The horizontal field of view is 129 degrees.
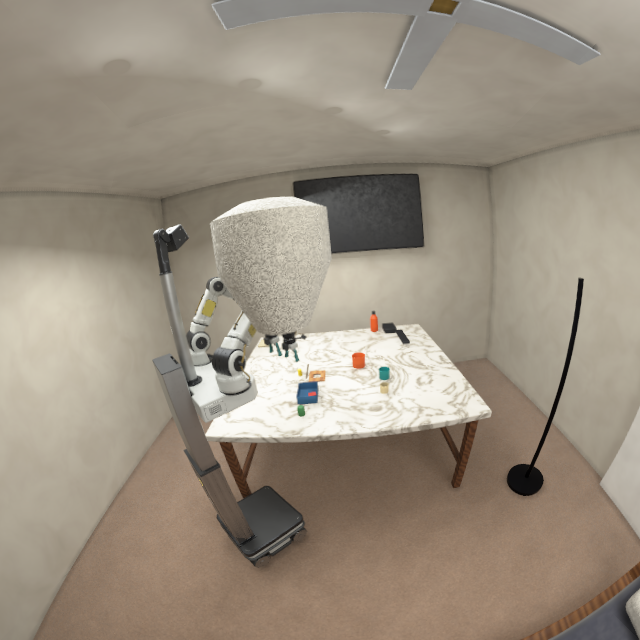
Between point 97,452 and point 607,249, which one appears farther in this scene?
point 97,452

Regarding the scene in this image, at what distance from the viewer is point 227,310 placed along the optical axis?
11.131ft

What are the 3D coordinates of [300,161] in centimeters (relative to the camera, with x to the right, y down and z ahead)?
(-19.4, -157.4, 251.7)

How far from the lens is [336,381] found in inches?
77.89

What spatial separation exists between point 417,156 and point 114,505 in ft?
14.37

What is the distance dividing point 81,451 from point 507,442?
3.56 metres

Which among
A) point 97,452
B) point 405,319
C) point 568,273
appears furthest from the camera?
point 405,319

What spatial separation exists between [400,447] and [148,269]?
3.16 meters

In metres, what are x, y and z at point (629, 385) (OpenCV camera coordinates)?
(2.190, 0.464, 1.102)

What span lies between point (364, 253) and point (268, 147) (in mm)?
1626

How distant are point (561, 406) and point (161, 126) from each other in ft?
12.22

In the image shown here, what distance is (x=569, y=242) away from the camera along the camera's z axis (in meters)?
1.70

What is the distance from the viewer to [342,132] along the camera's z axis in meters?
1.76

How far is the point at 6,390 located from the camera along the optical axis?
93.8 cm

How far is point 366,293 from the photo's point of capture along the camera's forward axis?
3281 millimetres

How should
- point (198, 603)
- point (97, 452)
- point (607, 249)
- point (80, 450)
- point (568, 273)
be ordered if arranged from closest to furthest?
1. point (198, 603)
2. point (607, 249)
3. point (80, 450)
4. point (97, 452)
5. point (568, 273)

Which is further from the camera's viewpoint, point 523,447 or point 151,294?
point 151,294

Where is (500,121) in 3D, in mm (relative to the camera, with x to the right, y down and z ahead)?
(1216, -1337, 1308)

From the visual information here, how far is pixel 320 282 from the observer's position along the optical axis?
0.83m

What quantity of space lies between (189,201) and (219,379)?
2.87 m

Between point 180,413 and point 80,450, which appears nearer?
point 180,413

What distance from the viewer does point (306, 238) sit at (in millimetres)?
717

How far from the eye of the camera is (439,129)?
164.3 centimetres
